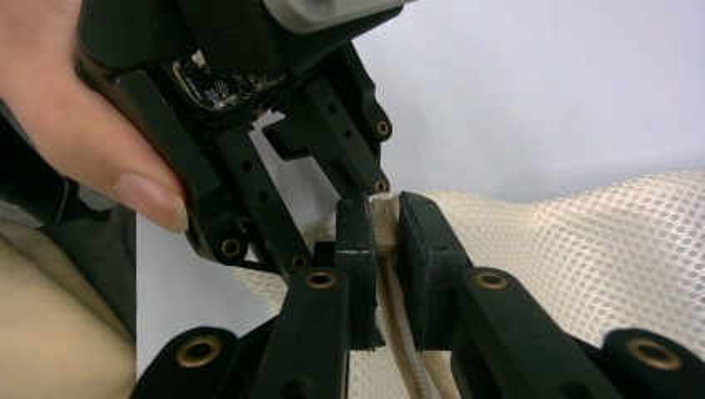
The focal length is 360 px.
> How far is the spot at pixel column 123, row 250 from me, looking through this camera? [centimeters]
24.4 cm.
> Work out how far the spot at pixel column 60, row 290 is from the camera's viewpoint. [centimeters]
Somewhere near 20.3 cm.
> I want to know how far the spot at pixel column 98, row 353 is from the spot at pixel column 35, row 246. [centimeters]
They're about 8.5 cm apart.
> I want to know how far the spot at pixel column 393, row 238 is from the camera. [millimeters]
106 mm.
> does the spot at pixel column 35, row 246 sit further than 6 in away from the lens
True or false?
True.
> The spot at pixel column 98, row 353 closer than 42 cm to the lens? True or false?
True.
